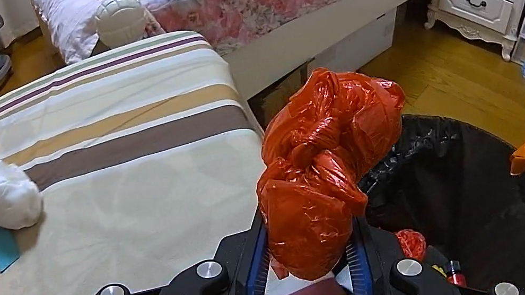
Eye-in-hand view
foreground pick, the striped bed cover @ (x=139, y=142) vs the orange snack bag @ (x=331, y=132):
the orange snack bag
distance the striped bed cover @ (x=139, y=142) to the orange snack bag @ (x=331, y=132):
17.1cm
